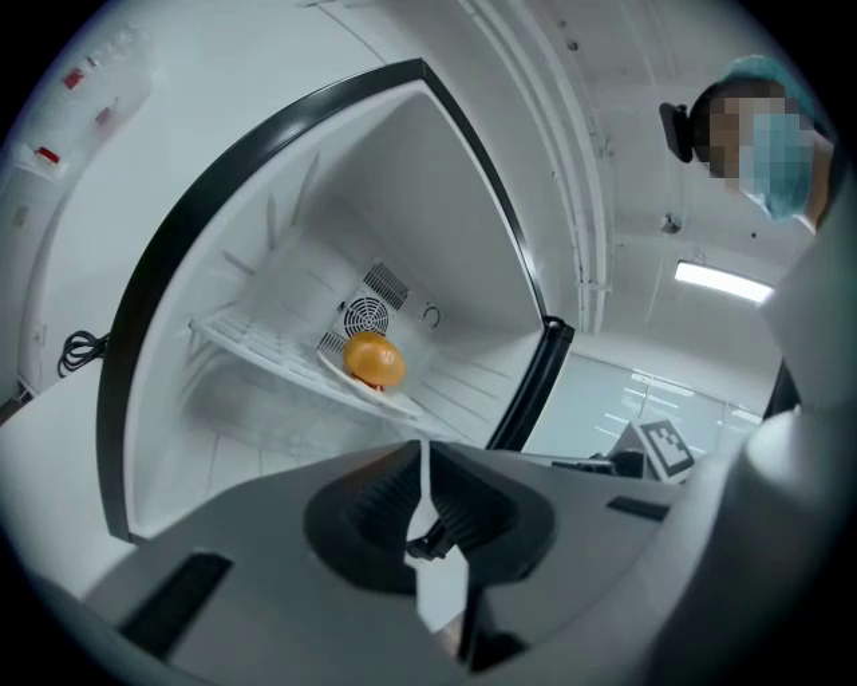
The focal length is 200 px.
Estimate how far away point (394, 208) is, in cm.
24.0
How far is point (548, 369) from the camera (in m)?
0.30
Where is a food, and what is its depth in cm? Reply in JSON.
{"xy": [372, 361], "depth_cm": 23.3}
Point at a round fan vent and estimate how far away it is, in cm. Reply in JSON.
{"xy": [367, 312], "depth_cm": 32.4}
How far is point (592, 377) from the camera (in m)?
2.09
